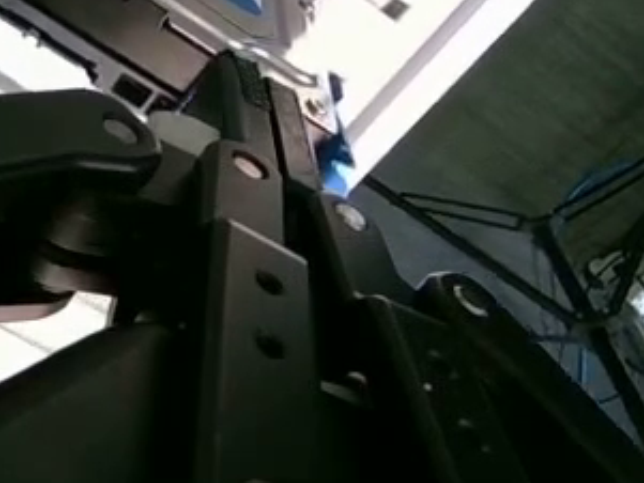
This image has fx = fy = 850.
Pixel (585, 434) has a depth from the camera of 105 millimetres.
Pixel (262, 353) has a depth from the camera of 83 millimetres.
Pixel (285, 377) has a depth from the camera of 82 millimetres.
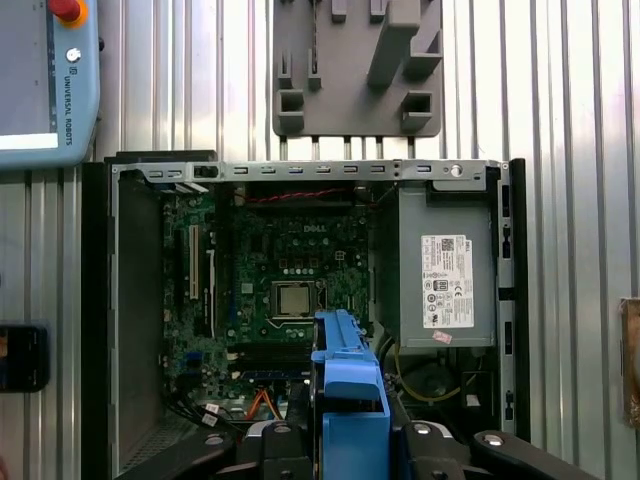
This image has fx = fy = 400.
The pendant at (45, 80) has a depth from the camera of 456 millimetres.
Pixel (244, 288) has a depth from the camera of 467 millimetres.
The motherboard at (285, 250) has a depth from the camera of 469 millimetres.
